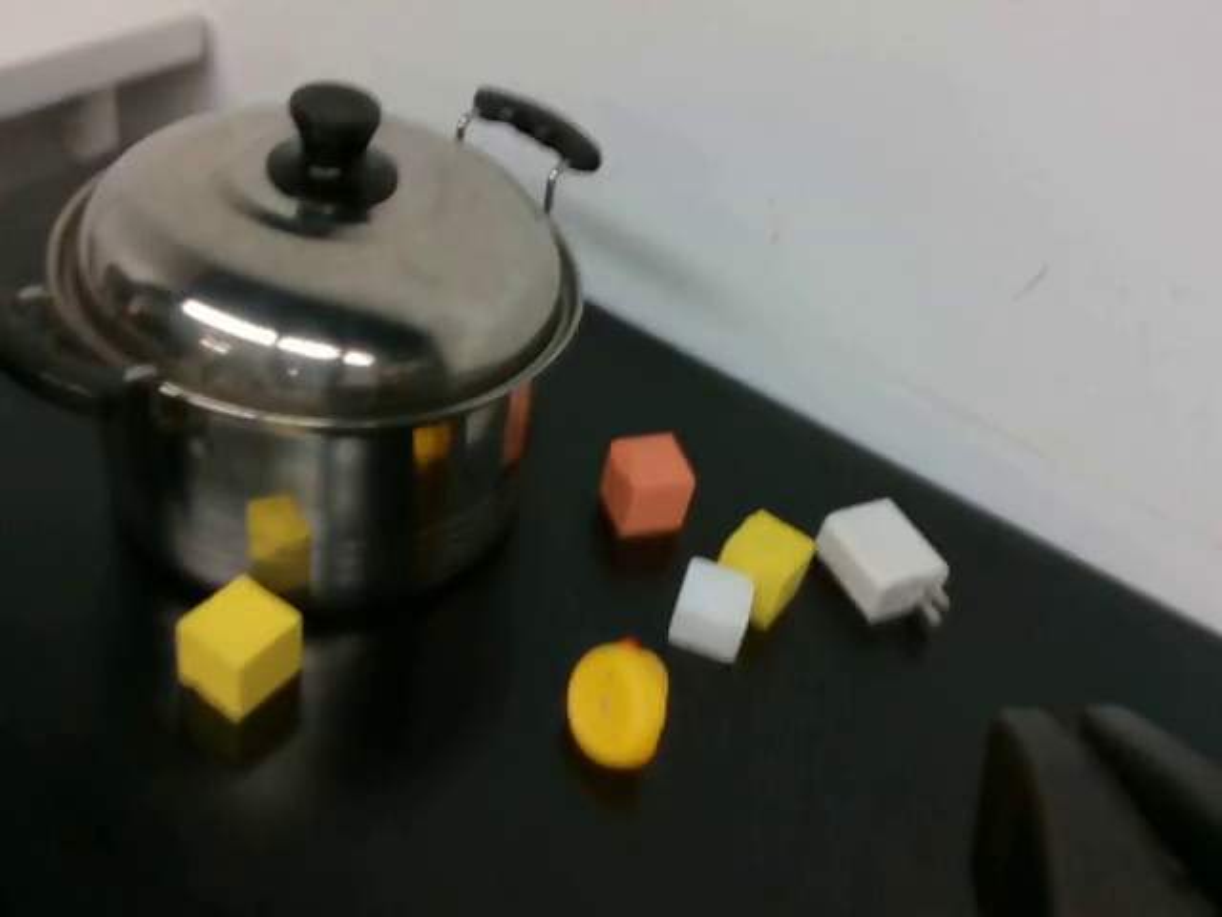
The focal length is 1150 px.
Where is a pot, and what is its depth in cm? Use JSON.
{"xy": [308, 505], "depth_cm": 48.0}
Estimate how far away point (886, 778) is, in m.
0.535
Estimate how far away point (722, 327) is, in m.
0.748
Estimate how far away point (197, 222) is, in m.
0.445
